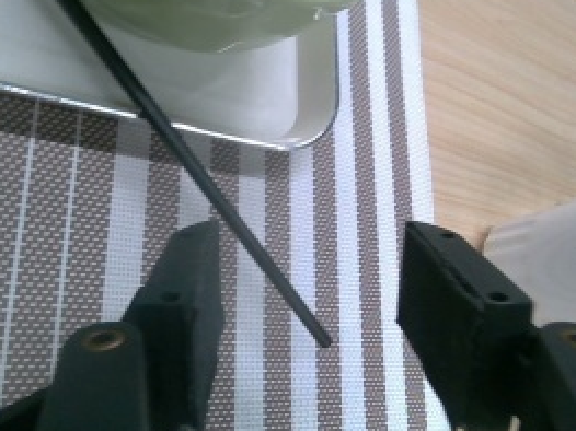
At what distance from the camera does the point at x=283, y=36 appear? Roughly is fine.
15 centimeters
Compute the depth of the thin black chopstick at x=239, y=224 in camera coordinates. Roughly is fine.
15 centimeters
What's the length of the vector from the point at x=27, y=370 to the thin black chopstick at x=239, y=224? Roughly is fine.
7 centimeters
Work out how far the shiny square metal tray at x=298, y=99 is from the camera's viewpoint. Roughly is fine.
20 centimeters
